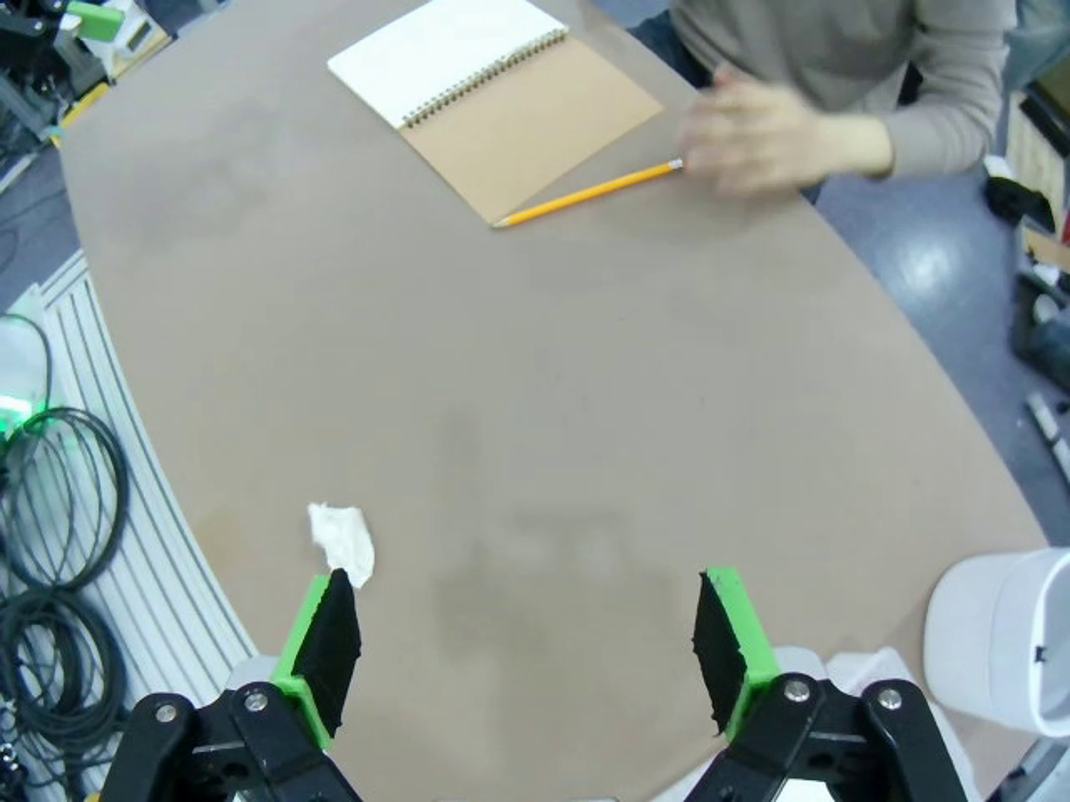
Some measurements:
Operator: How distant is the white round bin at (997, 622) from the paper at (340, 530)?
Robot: approximately 0.476 meters
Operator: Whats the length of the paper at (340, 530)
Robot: approximately 0.062 meters
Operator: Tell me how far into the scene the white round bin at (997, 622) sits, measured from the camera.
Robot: approximately 0.310 meters
